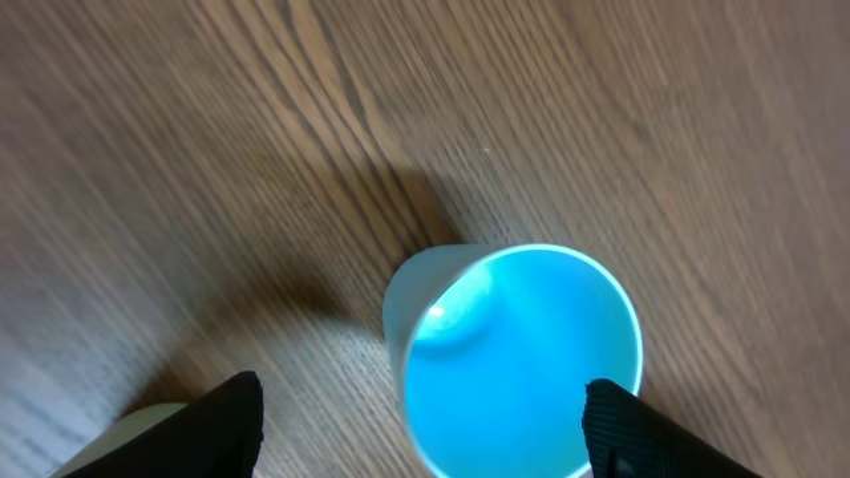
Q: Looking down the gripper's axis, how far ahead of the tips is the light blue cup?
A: Roughly 3.2 inches
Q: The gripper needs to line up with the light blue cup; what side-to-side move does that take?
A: Right 1.5 inches
